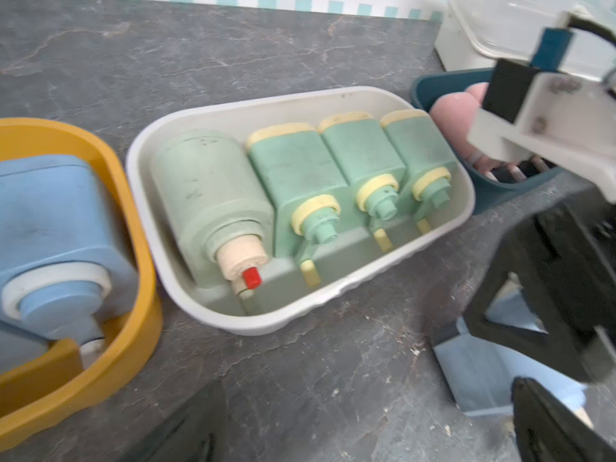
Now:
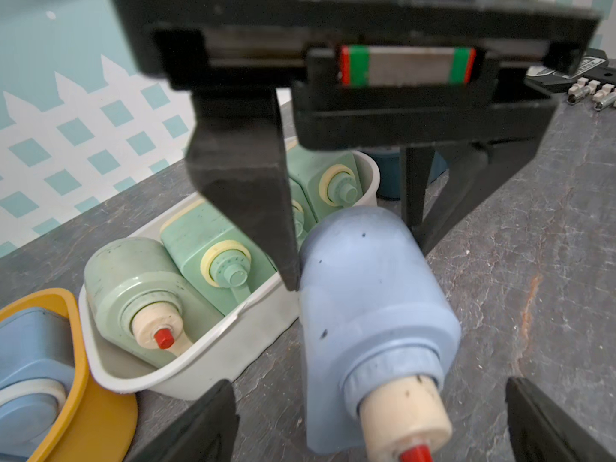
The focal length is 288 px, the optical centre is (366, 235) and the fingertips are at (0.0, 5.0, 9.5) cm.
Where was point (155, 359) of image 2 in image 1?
[205, 278]
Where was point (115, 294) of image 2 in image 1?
[216, 212]
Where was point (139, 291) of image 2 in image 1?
[239, 216]
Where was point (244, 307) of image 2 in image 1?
[347, 284]
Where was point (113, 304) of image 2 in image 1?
[211, 222]
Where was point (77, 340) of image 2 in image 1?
[135, 227]
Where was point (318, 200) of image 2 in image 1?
[409, 190]
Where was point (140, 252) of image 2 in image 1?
[239, 163]
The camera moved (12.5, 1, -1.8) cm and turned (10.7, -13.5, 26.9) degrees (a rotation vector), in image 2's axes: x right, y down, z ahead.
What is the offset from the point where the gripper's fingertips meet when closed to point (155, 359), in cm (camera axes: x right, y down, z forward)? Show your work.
Same point in image 1: (205, 278)
Lens distortion: small
Corrected for the turn = (205, 278) rotated by (-10.7, 13.5, -26.9) degrees = (323, 380)
Parallax in x = 323 - 155 = 168 px
Pixels from centre = 323 - 366 = -43 px
Depth = (focal length * move right - pixels from centre * move ahead) / parallax = (288 * 12.5 - (-43) * (-1.8)) / 168 = (3600 - 77.4) / 168 = 3522.6 / 168 = 21.0 cm
Right of the camera: about -15.4 cm
Down from the camera: about 8.5 cm
From the fingertips = (right, down, depth) - fingertips = (-15.4, 8.5, 21.0) - (0.0, 5.0, 9.5) = (-15.4, 3.5, 11.5) cm
If I closed now, would that point be between the fingertips? no
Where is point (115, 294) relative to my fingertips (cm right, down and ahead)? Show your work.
Same point in image 1: (216, 212)
Lens distortion: small
Corrected for the turn = (216, 212) rotated by (-10.7, 13.5, -26.9) degrees = (307, 315)
Parallax in x = 307 - 115 = 192 px
Pixels from centre = 307 - 366 = -59 px
Depth = (focal length * move right - pixels from centre * move ahead) / parallax = (288 * 12.5 - (-59) * (-1.8)) / 192 = (3600 - 106.2) / 192 = 3493.8 / 192 = 18.2 cm
Right of the camera: about -15.9 cm
Down from the camera: about 3.5 cm
From the fingertips = (right, down, depth) - fingertips = (-15.9, 3.5, 18.2) - (0.0, 5.0, 9.5) = (-15.9, -1.5, 8.7) cm
If I closed now, would that point be between the fingertips? no
